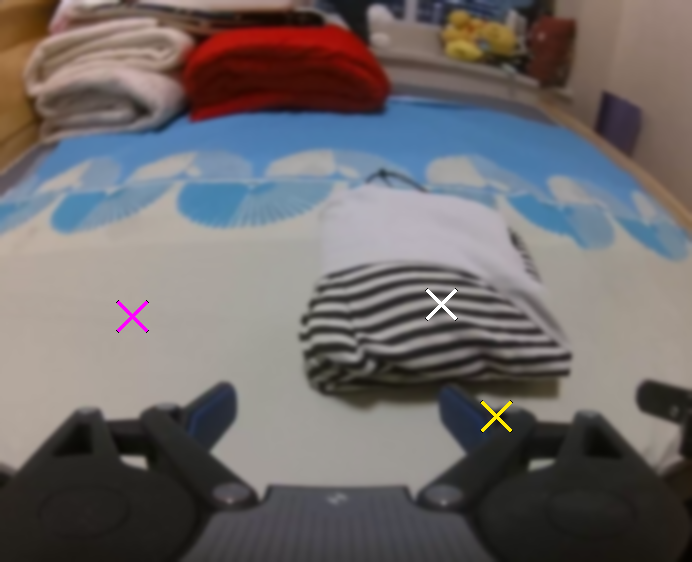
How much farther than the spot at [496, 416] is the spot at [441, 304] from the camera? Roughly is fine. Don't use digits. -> eight inches
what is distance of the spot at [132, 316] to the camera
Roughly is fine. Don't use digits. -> fifteen inches
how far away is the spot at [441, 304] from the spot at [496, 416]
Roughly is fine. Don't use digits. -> eight inches
